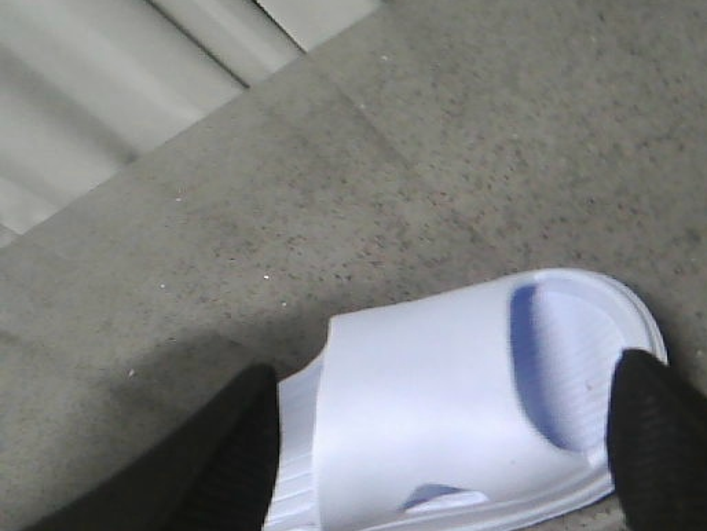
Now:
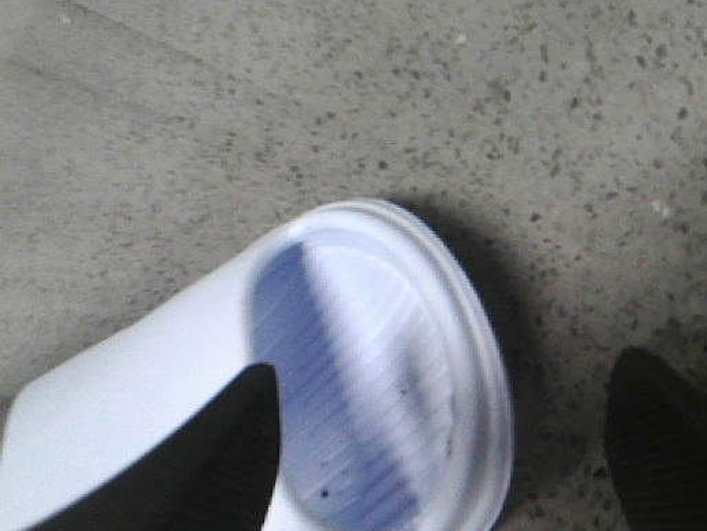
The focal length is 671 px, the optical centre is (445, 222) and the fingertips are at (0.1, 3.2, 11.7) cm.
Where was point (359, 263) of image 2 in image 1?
[578, 307]
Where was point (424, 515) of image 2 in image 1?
[593, 451]
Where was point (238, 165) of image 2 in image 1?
[481, 233]
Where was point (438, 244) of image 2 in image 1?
[641, 306]
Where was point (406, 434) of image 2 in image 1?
[588, 411]
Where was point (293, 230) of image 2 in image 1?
[537, 274]
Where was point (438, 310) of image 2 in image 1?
[633, 342]
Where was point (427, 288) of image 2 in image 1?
[628, 328]
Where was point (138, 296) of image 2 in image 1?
[376, 298]
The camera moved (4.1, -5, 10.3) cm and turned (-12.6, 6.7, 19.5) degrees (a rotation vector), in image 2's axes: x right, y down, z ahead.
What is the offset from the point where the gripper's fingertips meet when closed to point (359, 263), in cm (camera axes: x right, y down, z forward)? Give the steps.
Match in image 1: (578, 307)
Lens distortion: small
Corrected for the turn = (578, 307) rotated by (12.6, -6.7, -19.5) degrees = (495, 126)
Parallax in y = 126 - 263 = -137 px
Pixels from centre = 126 - 222 = -96 px
Depth = (focal length × move down - pixels from centre × move ahead) / parallax = (671 × (-5) - (-96) × 10.3) / (-137) = (-3355 - (-988.8)) / (-137) = -2366.2 / (-137) = 17.3 cm
Right of the camera = (x - centre x) × depth / focal length = (359 - 445) × 17.3 / 671 = -2.2 cm
Down from the camera = (y - centre y) × depth / focal length = (263 - 222) × 17.3 / 671 = 1.1 cm
From the fingertips = (right, down, depth) - fingertips = (-2.2, 1.1, 17.3) - (0.1, 3.2, 11.7) = (-2.3, -2.1, 5.6) cm
Between the fingers? no
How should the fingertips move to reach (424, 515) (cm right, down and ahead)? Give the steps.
Match in image 1: (593, 451)
Lens distortion: small
Corrected for the turn = (593, 451) rotated by (12.6, -6.7, -19.5) degrees = (549, 250)
Parallax in y = 250 - 515 = -265 px
Pixels from centre = 250 - 222 = 28 px
Depth = (focal length × move down - pixels from centre × move ahead) / parallax = (671 × (-5) - 28 × 10.3) / (-265) = (-3355 - 288.4) / (-265) = -3643.4 / (-265) = 13.7 cm
Right of the camera = (x - centre x) × depth / focal length = (424 - 445) × 13.7 / 671 = -0.4 cm
Down from the camera = (y - centre y) × depth / focal length = (515 - 222) × 13.7 / 671 = 6.0 cm
From the fingertips = (right, down, depth) - fingertips = (-0.4, 6.0, 13.7) - (0.1, 3.2, 11.7) = (-0.5, 2.8, 2.0) cm
Between the fingers? no
